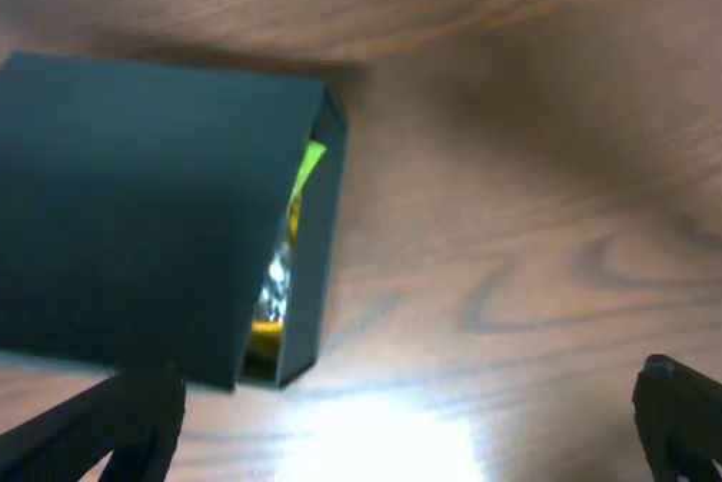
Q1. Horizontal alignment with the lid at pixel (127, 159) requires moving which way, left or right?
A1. left

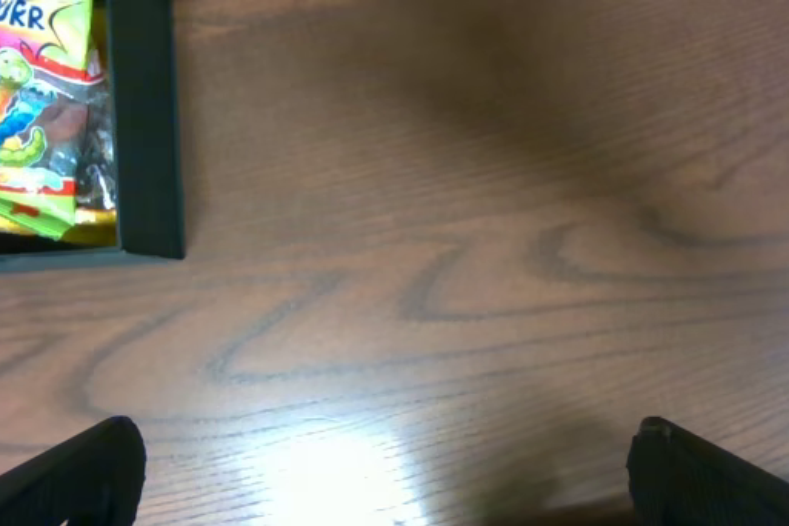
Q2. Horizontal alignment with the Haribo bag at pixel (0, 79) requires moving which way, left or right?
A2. left

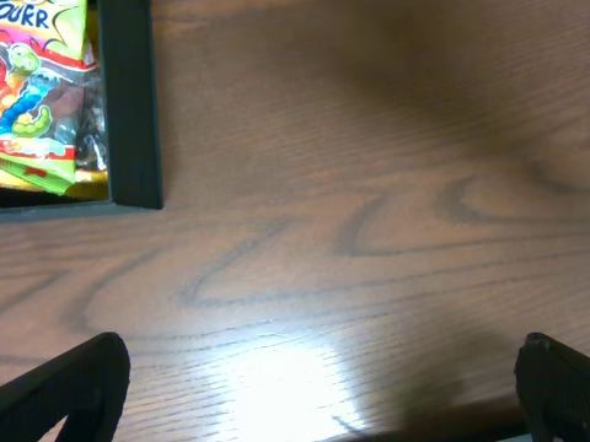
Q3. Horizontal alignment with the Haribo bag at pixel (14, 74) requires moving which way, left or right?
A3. left

